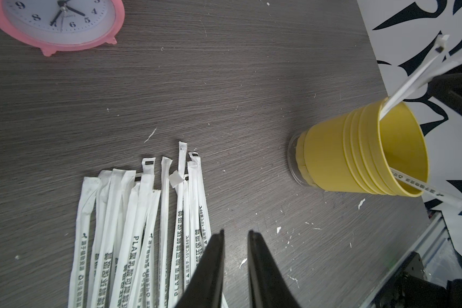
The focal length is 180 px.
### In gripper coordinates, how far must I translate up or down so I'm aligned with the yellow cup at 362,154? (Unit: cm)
Down by 2.3 cm

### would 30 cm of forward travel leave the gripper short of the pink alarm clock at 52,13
No

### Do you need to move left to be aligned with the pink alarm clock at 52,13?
Yes

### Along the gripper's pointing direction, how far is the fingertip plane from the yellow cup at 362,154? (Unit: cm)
12.5 cm

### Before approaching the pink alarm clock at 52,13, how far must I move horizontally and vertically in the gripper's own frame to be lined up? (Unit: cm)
Left by 17.3 cm, then up by 11.2 cm

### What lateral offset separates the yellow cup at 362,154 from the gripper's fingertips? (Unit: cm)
Right by 15.4 cm

